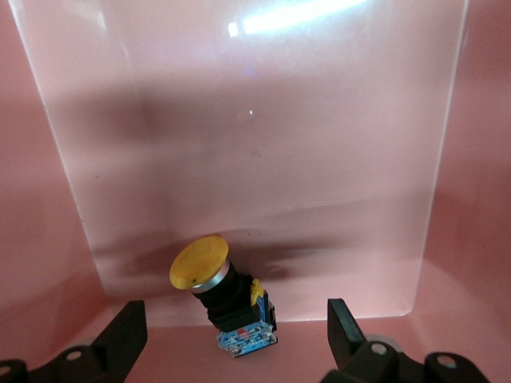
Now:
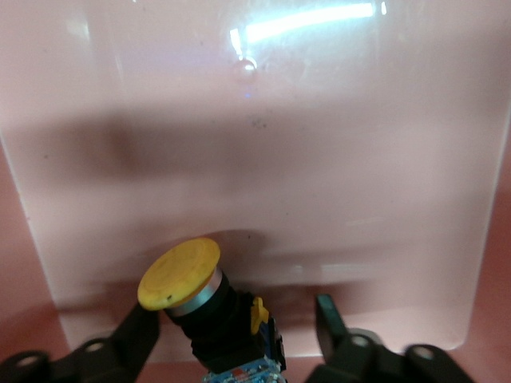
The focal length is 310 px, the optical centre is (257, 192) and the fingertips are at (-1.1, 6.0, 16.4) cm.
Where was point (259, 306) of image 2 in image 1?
[256, 285]
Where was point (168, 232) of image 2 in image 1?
[188, 230]
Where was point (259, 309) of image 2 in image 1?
[257, 287]
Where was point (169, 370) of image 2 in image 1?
[190, 331]
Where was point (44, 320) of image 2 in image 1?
[88, 287]
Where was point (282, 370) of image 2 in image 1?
[273, 330]
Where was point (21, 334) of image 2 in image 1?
[67, 301]
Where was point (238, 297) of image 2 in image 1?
[241, 278]
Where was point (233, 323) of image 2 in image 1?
[237, 297]
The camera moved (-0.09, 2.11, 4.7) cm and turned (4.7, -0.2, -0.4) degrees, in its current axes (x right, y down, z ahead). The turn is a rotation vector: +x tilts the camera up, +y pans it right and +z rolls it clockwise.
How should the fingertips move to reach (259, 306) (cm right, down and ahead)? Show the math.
In image 1: (256, 285)
Lens distortion: small
Corrected for the turn = (256, 285) rotated by (-4.7, 0.2, 0.4) degrees = (256, 313)
Shift in y = 313 - 306 = 7 px, too small to triangulate
Estimated depth ≈ 15.0 cm
Right of the camera = (x - centre x) · depth / focal length = (259 - 257) · 15.0 / 310 = 0.1 cm
Down from the camera = (y - centre y) · depth / focal length = (306 - 192) · 15.0 / 310 = 5.5 cm
Offset = (right, down, depth) - fingertips = (0.1, 5.5, 15.0) - (-1.1, 6.0, 16.4) = (1.2, -0.5, -1.4) cm
Between the fingers? yes
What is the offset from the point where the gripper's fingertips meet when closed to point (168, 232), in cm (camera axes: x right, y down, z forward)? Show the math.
In image 1: (188, 230)
Lens distortion: small
Corrected for the turn = (188, 230) rotated by (-4.7, 0.2, 0.4) degrees = (188, 256)
Shift in y = 256 - 232 = 24 px
Pixels from centre = 256 - 192 = 64 px
Depth = (focal length · move down - pixels from centre · move ahead) / shift = (310 · 2.11 - 64 · 4.7) / 24 = (654.1 - 300.8) / 24 = 353.3 / 24 = 14.7 cm
Right of the camera = (x - centre x) · depth / focal length = (168 - 257) · 14.7 / 310 = -4.2 cm
Down from the camera = (y - centre y) · depth / focal length = (232 - 192) · 14.7 / 310 = 1.9 cm
Offset = (right, down, depth) - fingertips = (-4.2, 1.9, 14.7) - (-1.1, 6.0, 16.4) = (-3.1, -4.1, -1.7) cm
Between the fingers? no
